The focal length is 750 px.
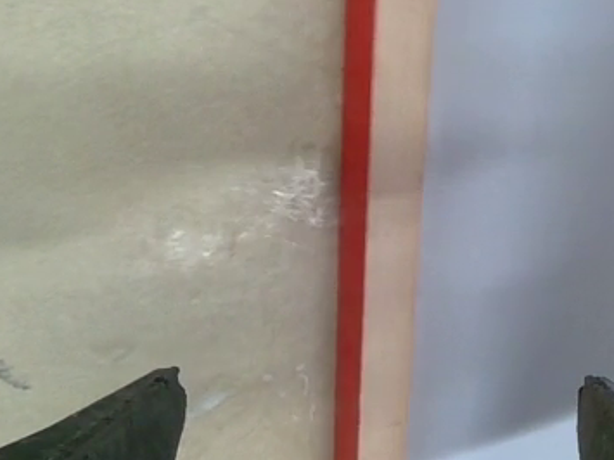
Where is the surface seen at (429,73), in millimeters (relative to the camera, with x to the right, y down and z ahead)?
(33, -42, 197)

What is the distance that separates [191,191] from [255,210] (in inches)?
0.69

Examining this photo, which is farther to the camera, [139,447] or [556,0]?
[556,0]

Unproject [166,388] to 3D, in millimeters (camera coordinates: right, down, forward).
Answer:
(-25, 29, 138)

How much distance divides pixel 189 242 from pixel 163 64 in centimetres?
4.5

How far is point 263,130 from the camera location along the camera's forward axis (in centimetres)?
19.5

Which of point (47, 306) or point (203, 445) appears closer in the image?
point (47, 306)

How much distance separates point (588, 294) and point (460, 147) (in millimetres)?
82

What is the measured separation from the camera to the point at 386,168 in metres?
0.197

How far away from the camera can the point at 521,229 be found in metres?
0.233

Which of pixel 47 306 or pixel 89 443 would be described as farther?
pixel 47 306

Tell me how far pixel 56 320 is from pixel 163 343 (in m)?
0.027

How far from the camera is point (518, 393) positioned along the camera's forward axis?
25.7 cm

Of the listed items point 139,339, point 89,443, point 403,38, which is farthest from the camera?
point 139,339

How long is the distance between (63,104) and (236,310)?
6.9 centimetres

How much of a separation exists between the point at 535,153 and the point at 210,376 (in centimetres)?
11.8

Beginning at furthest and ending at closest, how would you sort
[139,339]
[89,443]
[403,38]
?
1. [139,339]
2. [403,38]
3. [89,443]

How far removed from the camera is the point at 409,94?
189 mm

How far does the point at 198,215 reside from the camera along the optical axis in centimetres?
19.8

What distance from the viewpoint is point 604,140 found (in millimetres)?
231

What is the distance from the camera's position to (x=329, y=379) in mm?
229

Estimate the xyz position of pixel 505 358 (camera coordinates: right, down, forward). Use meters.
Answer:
(0.069, 0.045, 0.249)

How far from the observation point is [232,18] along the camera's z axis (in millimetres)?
184
